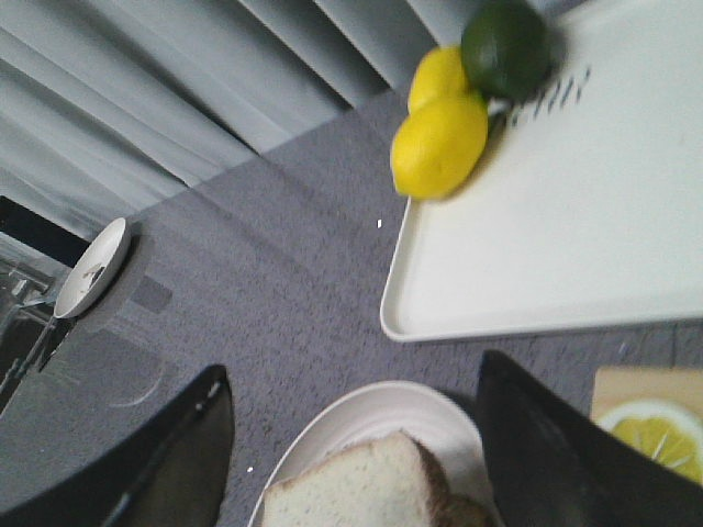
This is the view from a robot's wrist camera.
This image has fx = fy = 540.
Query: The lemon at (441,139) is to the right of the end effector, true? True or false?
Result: True
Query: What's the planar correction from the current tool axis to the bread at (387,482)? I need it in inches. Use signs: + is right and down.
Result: (+0.6, +4.7)
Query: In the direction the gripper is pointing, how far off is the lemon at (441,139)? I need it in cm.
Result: 30.6
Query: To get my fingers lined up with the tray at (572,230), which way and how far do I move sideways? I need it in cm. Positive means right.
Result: +13.3
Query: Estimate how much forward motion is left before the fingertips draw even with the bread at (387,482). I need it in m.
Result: 0.103
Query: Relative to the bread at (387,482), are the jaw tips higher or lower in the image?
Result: Higher
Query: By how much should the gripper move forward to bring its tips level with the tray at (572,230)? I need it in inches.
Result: 8.6
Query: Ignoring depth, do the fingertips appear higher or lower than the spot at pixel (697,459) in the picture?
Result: Higher
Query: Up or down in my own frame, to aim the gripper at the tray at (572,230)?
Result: down
